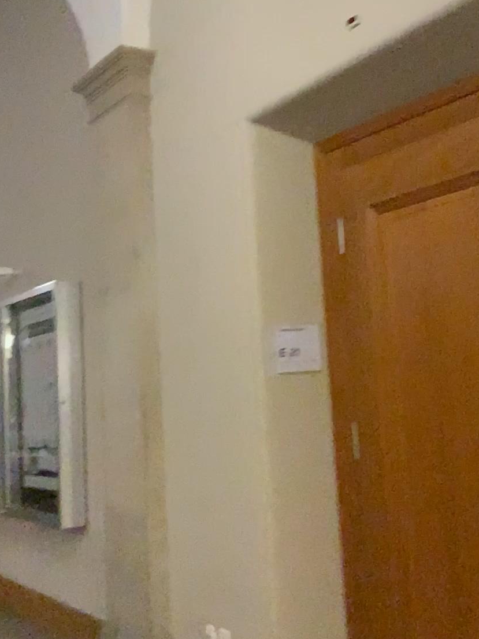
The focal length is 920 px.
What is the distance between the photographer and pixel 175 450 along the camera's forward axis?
4.60m

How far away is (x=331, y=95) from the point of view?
3.69m

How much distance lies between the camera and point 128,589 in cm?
487

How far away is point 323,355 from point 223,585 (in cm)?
114

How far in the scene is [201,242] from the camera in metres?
4.40

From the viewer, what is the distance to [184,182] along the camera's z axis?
4559 mm

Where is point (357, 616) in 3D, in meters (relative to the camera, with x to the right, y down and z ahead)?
(0.50, 1.24, 3.94)

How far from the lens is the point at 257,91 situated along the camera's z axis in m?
3.97

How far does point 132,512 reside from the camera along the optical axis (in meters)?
4.88

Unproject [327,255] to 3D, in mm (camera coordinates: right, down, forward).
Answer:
(388, -280, 4049)

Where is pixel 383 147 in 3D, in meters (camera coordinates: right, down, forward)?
(0.59, -0.71, 3.76)

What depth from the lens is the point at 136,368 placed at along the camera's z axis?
16.1ft

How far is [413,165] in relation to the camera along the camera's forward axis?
3.59 m

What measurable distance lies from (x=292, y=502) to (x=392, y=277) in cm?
105
